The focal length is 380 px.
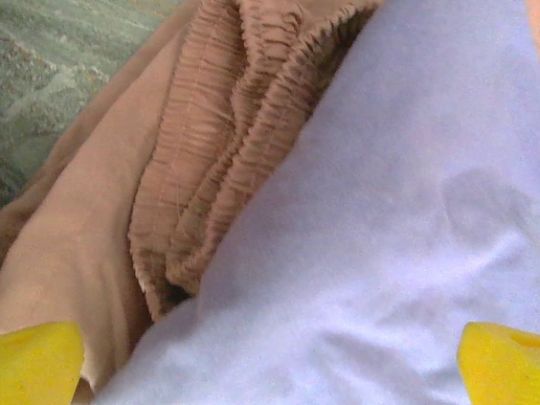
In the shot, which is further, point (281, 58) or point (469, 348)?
point (281, 58)

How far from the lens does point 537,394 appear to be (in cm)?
6.9

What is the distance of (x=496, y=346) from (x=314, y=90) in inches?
4.11

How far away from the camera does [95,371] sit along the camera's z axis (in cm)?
14.7

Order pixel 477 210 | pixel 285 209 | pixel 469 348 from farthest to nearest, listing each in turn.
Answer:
pixel 477 210 > pixel 285 209 > pixel 469 348

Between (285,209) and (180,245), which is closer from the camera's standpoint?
(285,209)

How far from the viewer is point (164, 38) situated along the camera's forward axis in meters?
0.173

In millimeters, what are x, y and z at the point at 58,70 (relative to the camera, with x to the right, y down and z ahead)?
(-94, -59, 165)

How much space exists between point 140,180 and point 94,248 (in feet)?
0.112

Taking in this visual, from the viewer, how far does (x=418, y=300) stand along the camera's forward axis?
13.4 cm

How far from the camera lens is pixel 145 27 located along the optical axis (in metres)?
0.172

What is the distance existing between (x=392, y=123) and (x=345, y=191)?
2.8 cm

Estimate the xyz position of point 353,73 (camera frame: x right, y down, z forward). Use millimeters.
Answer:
(27, -41, 121)

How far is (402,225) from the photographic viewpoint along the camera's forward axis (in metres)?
0.123

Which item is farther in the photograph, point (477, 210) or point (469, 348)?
point (477, 210)

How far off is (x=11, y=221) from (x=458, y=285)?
17.5 centimetres

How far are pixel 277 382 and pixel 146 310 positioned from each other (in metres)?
0.066

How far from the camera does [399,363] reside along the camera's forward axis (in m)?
0.142

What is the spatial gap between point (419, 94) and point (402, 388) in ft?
0.360

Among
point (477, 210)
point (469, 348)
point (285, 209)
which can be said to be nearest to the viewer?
point (469, 348)

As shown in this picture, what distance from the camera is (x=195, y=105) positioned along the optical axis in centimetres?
16.4

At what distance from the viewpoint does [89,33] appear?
0.544ft

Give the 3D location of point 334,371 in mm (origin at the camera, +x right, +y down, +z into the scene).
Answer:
(24, 62, 138)
